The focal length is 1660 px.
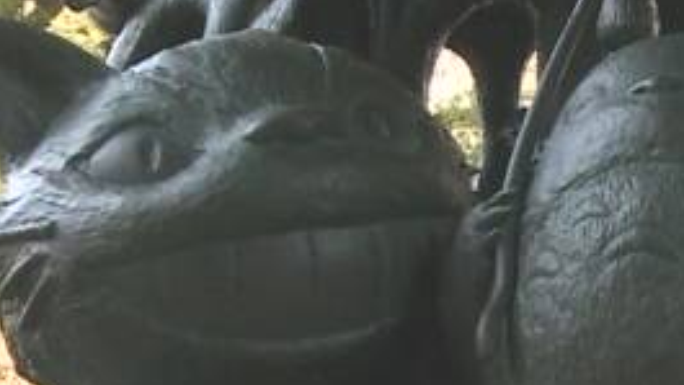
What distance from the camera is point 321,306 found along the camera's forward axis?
67.4 inches

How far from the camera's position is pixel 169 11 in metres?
2.37

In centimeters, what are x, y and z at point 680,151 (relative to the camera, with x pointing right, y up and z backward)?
(33, 4, -160)

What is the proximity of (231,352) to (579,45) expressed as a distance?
0.52 meters

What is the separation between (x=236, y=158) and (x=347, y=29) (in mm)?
558

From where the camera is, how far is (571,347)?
5.15ft

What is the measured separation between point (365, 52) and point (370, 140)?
44cm

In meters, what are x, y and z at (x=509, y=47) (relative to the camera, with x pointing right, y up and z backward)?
(0.24, 0.21, -2.41)

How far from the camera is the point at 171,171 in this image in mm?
1731

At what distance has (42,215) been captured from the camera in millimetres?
1742

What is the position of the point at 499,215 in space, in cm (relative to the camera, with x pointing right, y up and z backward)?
(16, -2, -170)

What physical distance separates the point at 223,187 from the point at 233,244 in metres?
0.06

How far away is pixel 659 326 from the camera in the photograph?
1.53 meters

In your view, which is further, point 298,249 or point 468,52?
point 468,52

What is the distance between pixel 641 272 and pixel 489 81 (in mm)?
935

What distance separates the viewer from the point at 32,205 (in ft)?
5.77

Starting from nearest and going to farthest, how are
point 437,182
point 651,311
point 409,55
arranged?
1. point 651,311
2. point 437,182
3. point 409,55

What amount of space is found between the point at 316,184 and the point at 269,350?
176 mm

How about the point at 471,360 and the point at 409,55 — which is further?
the point at 409,55

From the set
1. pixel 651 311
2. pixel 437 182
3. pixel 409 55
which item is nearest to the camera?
pixel 651 311

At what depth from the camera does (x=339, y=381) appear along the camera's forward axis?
1.75 meters

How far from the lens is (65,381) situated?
176 cm
